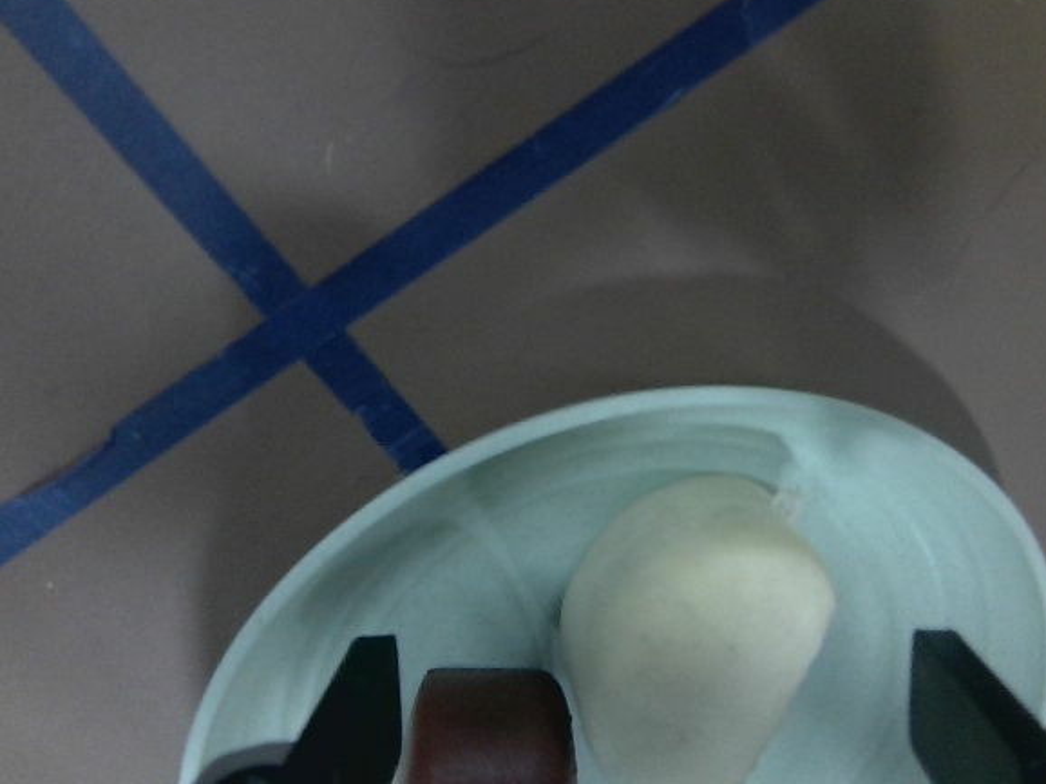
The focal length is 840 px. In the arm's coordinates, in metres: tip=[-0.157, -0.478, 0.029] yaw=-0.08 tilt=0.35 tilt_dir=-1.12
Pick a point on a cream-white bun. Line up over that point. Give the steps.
Cream-white bun: pixel (697, 612)
Where the gripper would land: (648, 652)
Error right in the picture: about 0.007 m
Error up in the picture: about 0.012 m
Picture right, in the arm's axes = (cos(yaw), sin(yaw)) = (cos(-0.08), sin(-0.08)) = (0.997, -0.080)
Picture up, in the arm's axes = (-sin(yaw), cos(yaw)) = (0.080, 0.997)
Move = error right * picture right + error up * picture up = 0.007 * (0.997, -0.080) + 0.012 * (0.080, 0.997) = (0.008, 0.011) m
New position = tip + move = (-0.157, -0.478) + (0.008, 0.011) = (-0.149, -0.467) m
Distance to move = sqrt(0.008^2 + 0.011^2) = 0.014 m
Lined up to begin with (within 0.02 m)? 0.014 < 0.02, so yes
